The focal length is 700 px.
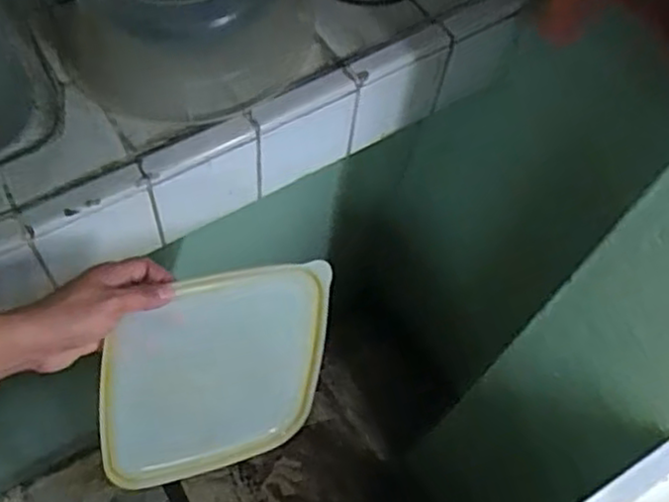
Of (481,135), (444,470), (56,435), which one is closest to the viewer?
(481,135)

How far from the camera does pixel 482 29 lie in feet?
2.353

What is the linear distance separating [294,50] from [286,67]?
1.8 centimetres

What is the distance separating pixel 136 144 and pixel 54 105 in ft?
0.343

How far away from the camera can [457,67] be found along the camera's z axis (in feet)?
2.455

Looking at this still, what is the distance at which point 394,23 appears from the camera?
0.723m

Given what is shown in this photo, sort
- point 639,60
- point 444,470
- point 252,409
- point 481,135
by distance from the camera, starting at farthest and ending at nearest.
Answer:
point 444,470, point 481,135, point 639,60, point 252,409

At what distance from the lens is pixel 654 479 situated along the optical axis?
604 millimetres

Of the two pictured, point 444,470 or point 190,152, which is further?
point 444,470

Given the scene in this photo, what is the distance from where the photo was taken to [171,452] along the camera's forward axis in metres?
0.648

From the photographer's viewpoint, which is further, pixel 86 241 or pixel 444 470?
pixel 444 470

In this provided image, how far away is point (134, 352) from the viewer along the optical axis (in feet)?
1.898

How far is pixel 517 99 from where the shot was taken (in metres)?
0.945

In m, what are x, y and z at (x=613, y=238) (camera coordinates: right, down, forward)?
(0.205, -0.011, 0.560)

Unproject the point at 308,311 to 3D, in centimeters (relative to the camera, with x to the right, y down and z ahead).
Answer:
(-2.7, 5.5, 65.3)

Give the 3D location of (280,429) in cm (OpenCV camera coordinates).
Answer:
(-5.6, 17.7, 70.9)

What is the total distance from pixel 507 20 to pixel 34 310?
0.535 metres

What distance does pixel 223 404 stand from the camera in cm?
65.7

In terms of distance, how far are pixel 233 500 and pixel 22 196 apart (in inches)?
32.03

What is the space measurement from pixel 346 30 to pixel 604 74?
1.205 ft

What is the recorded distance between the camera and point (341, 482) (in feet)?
4.143

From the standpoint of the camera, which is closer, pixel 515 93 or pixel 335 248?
pixel 515 93

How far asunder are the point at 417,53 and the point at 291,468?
2.739 feet
